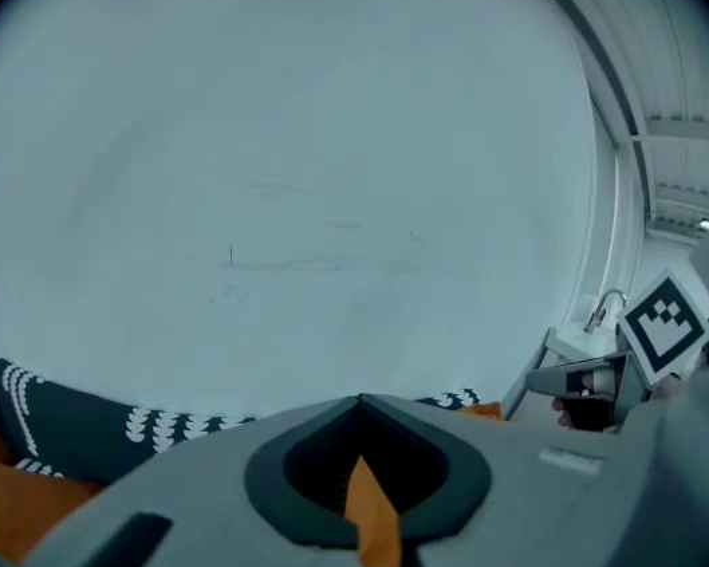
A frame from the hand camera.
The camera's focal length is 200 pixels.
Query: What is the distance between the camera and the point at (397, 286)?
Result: Around 33.7 centimetres.
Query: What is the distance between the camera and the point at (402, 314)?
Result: Around 35.4 centimetres.
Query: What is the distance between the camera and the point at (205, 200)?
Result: Around 22.4 centimetres.
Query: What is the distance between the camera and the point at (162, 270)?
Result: Around 22.3 centimetres.
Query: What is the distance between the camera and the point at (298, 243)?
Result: Around 27.5 centimetres.
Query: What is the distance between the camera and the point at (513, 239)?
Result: Around 39.8 centimetres.
